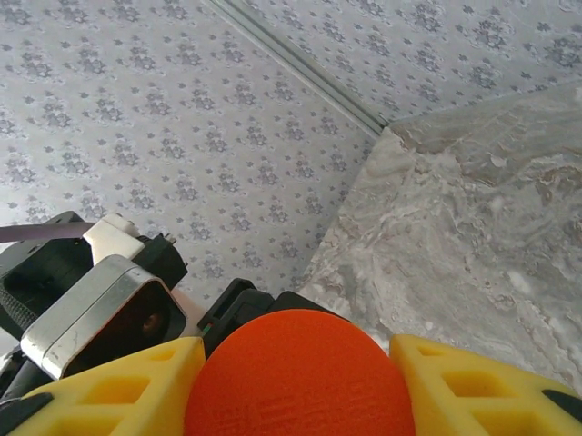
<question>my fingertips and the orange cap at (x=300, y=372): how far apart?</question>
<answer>0.7 in</answer>
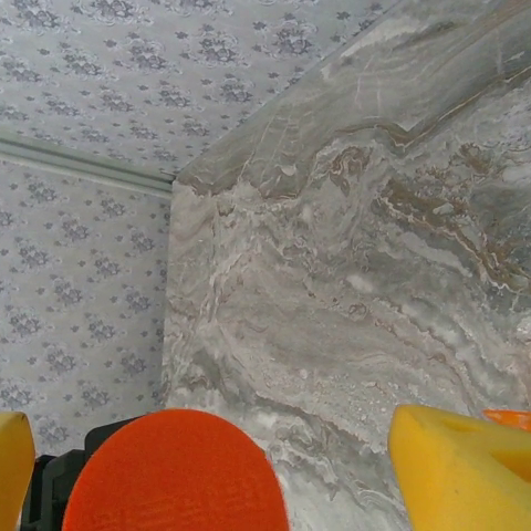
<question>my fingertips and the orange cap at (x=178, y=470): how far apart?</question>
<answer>0.7 in</answer>
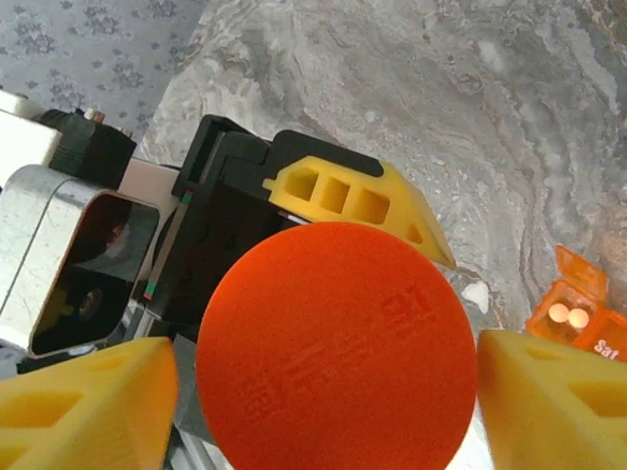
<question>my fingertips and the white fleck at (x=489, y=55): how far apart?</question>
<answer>13.1 in</answer>
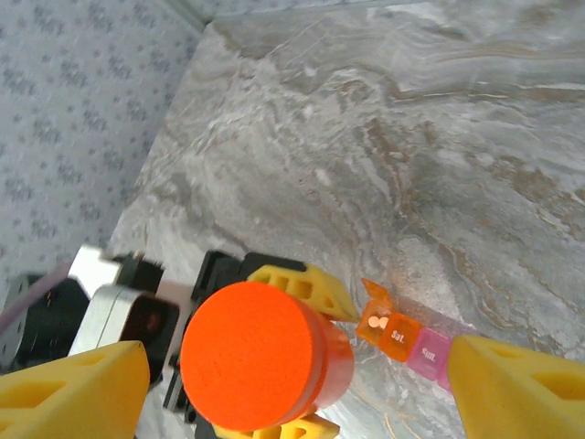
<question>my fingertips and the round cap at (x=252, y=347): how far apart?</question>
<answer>1.3 in</answer>
